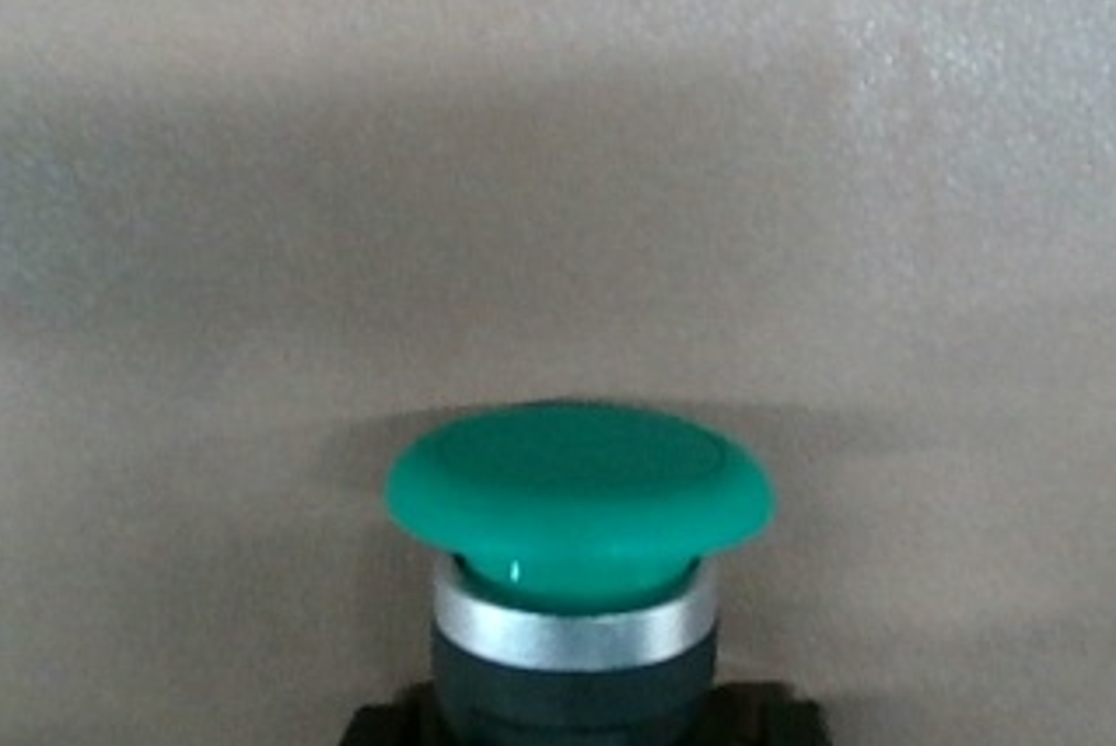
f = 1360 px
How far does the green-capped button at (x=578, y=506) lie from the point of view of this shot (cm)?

Maybe 12.5 cm.

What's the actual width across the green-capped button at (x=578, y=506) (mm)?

I'd put it at 36 mm.

